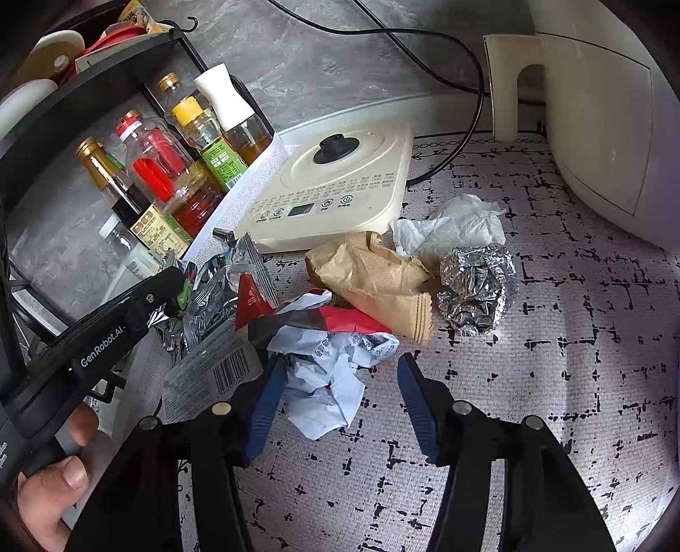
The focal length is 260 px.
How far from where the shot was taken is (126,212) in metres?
0.251

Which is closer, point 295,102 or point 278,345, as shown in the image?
point 278,345

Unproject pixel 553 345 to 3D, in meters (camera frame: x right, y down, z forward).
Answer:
(0.114, 0.029, 0.102)

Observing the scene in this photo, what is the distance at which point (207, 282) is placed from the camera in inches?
7.41

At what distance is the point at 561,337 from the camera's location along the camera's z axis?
10.2 cm

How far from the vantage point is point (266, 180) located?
340 mm

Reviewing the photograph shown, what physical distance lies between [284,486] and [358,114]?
40.1 centimetres

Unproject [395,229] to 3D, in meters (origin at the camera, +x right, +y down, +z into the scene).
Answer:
(0.038, -0.042, 0.173)

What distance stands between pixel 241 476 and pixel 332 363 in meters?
0.106

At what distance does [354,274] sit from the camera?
0.408 feet

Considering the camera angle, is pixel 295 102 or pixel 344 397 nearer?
pixel 344 397

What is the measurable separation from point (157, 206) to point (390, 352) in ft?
1.068

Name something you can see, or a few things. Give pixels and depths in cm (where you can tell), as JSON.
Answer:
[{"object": "white tissue", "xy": [451, 225], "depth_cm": 14.7}, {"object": "black rack", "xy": [85, 85]}, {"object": "large white appliance", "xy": [595, 128]}, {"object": "foil ball", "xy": [478, 289], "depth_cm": 10.7}, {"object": "crumpled white-and-blue paper", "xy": [327, 382], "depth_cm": 11.0}, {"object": "brown paper bag", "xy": [374, 276], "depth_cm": 12.2}]

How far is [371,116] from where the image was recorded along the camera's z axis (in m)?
0.292

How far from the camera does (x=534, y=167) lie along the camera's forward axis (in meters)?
0.176

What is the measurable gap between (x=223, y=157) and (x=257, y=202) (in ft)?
0.332

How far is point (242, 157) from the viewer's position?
31.8cm
